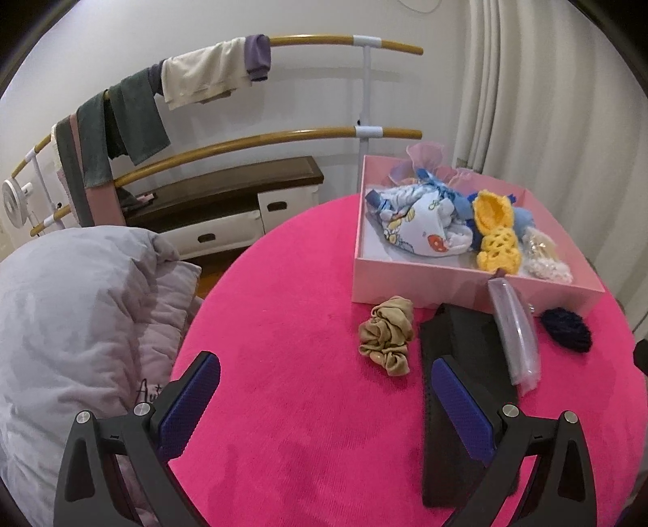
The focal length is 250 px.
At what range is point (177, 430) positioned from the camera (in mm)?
65

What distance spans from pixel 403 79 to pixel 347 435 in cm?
165.2

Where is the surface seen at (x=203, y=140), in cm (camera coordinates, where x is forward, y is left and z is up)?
(113.5, 67.2, 79.2)

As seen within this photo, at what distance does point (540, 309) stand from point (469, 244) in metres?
0.102

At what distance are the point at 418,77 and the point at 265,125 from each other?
965mm

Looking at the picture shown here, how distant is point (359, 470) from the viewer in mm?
121

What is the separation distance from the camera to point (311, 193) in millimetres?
1163

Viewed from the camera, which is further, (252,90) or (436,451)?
(252,90)

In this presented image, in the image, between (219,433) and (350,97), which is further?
(350,97)

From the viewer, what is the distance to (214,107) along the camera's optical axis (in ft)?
3.326

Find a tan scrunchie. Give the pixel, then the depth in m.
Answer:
[387,335], 0.162 m

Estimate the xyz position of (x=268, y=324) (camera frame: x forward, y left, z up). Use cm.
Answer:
(20.4, 4.6, -3.4)

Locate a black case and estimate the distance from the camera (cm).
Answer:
(471,344), 14.9 cm

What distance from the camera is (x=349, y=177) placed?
1493 mm

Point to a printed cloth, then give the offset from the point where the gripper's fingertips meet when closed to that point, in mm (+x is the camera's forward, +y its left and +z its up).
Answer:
[421, 231], offset (80, -87, 80)

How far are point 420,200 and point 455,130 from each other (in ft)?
5.611

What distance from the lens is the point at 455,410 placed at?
8.1cm

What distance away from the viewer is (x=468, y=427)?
68mm

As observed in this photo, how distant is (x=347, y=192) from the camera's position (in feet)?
5.161

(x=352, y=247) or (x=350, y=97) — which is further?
(x=350, y=97)
